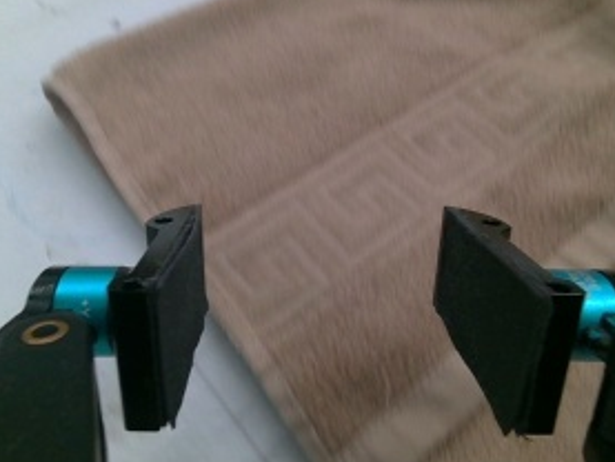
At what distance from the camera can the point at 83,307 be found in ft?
0.25

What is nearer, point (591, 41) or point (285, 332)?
point (285, 332)

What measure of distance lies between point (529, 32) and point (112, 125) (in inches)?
8.78

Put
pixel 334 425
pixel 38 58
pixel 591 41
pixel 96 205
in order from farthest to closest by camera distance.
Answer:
pixel 591 41
pixel 38 58
pixel 96 205
pixel 334 425

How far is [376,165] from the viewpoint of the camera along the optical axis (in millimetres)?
206

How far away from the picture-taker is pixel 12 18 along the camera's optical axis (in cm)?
23.9

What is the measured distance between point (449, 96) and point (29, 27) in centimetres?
21.5

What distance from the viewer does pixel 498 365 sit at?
0.273ft

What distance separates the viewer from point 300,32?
250 millimetres

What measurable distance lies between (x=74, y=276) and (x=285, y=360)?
0.304 ft

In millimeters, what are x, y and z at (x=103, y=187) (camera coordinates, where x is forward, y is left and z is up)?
(188, 82, 17)

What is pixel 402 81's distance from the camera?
236 mm

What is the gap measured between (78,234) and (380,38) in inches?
7.00

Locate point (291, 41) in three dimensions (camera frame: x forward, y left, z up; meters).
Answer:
(0.246, 0.008, 0.098)

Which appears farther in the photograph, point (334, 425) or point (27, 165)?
point (27, 165)

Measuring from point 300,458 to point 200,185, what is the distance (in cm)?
10.7

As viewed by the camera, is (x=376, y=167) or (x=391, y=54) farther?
(x=391, y=54)

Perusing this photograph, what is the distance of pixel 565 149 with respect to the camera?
22.0 centimetres

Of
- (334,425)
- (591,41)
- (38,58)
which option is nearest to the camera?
(334,425)

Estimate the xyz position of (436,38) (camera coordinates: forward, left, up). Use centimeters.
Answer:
(25.6, -6.7, 10.1)

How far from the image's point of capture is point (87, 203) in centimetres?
18.4

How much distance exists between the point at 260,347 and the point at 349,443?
0.131 feet

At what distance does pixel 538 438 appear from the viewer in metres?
0.15
